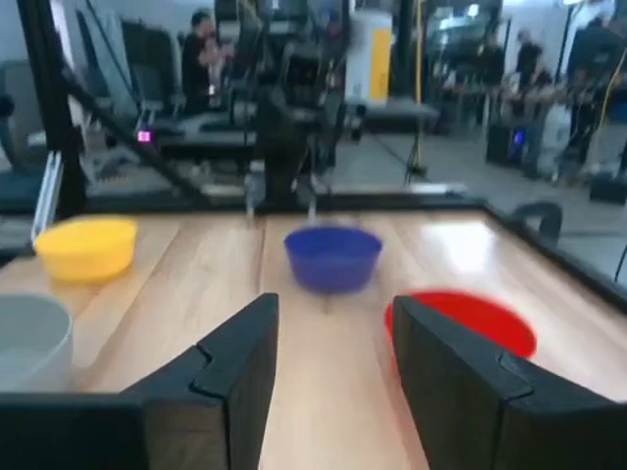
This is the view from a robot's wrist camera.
Check whether the distance from the camera to the surface at (156, 45) is below 5 metres.
yes
Please identify which of the surface at (532, 128) and the surface at (597, 251) is nearest the camera. Use a full sentence.
Out of the surface at (532, 128) and the surface at (597, 251), closest to the camera is the surface at (597, 251).
Could you check if the surface at (550, 38) is closer to the camera than 6 metres?
yes
For this image, determine the depth of the surface at (167, 139). Use a full sentence.
Along the camera's viewing axis, the surface at (167, 139) is 1.11 metres out.
what's the gap in depth from the surface at (3, 355) to the surface at (315, 105)
Use a full sentence.
Depth-wise, the surface at (315, 105) exceeds the surface at (3, 355) by 0.21 metres.
